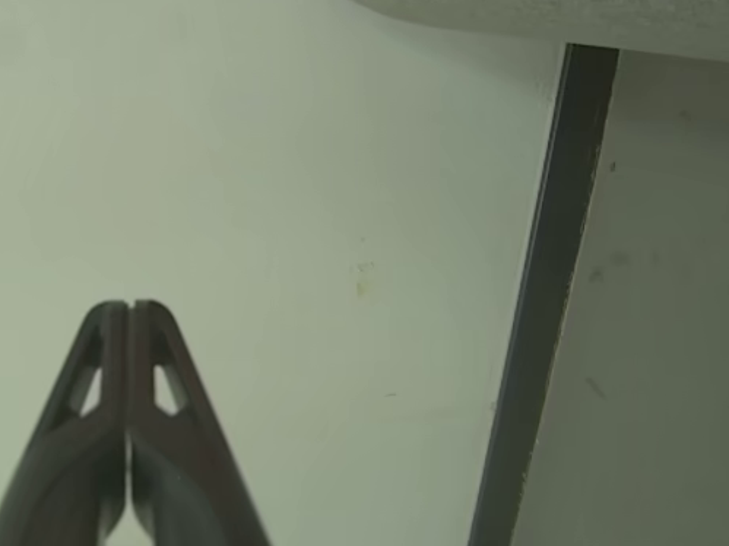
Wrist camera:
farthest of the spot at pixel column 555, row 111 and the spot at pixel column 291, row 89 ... spot at pixel column 555, row 111
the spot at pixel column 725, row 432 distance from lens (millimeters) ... 620
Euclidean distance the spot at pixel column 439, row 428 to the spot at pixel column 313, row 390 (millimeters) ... 151
